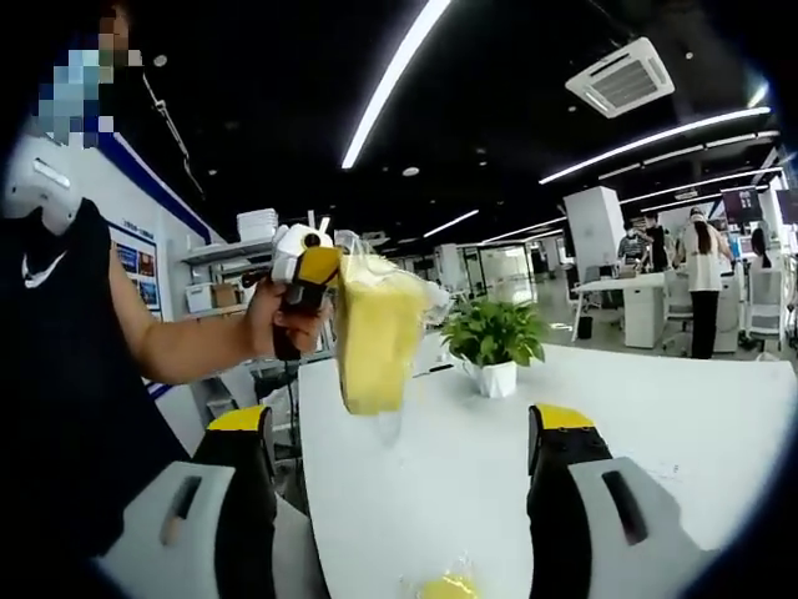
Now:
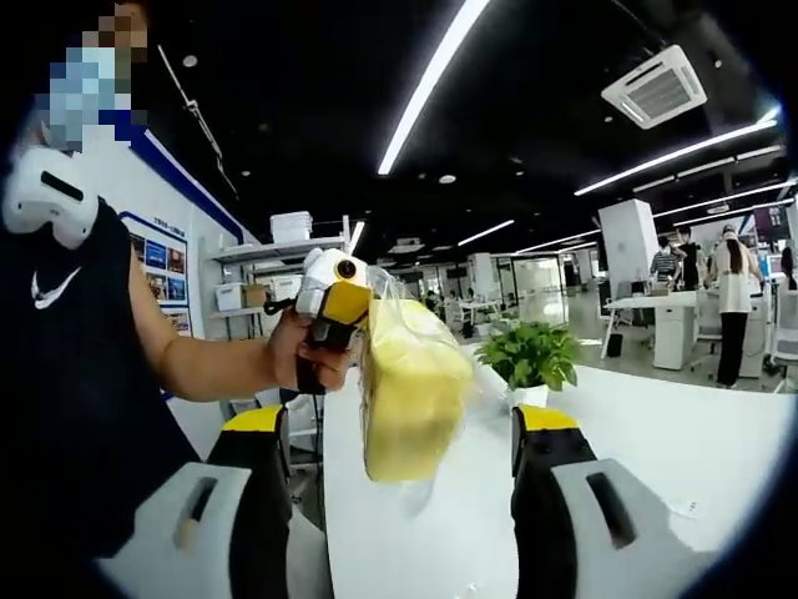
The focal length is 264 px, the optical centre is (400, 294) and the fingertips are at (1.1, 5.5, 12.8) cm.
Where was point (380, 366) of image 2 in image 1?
[350, 292]
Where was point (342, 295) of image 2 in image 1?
[313, 259]
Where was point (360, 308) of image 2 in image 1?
[331, 267]
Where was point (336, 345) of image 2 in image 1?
[309, 308]
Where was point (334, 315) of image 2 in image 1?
[308, 276]
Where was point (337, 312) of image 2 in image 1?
[310, 274]
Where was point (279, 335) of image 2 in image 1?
[256, 305]
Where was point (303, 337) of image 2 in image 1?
[278, 306]
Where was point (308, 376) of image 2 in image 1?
[284, 343]
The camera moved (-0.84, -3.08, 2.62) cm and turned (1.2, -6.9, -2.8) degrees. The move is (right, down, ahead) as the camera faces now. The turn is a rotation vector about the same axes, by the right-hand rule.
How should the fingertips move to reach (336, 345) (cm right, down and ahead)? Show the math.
In image 1: (309, 308)
Lens distortion: small
Corrected for the turn = (309, 308) rotated by (-1.2, 6.9, 2.8) degrees = (343, 309)
Parallax in y = 309 − 345 = -36 px
Pixels from centre = 309 − 294 = 15 px
Depth = (focal length × move down − pixels from centre × move ahead) / parallax = (264 × (-3.08) − 15 × 2.62) / (-36) = (-813.12 − 39.3) / (-36) = -852.42 / (-36) = 23.7 cm
Right of the camera ≈ -6.0 cm
Down from the camera ≈ 4.7 cm
Offset = (right, down, depth) − fingertips = (-6.0, 4.7, 23.7) − (1.1, 5.5, 12.8) = (-7.1, -0.8, 10.9) cm
Between the fingers? no
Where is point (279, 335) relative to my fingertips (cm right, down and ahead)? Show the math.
In image 1: (256, 305)
Lens distortion: too large to triangulate
Depth ≈ 26.7 cm
Right of the camera ≈ -13.4 cm
Down from the camera ≈ 4.5 cm
Offset = (right, down, depth) − fingertips = (-13.4, 4.5, 26.7) − (1.1, 5.5, 12.8) = (-14.5, -1.0, 13.9) cm
Between the fingers? no
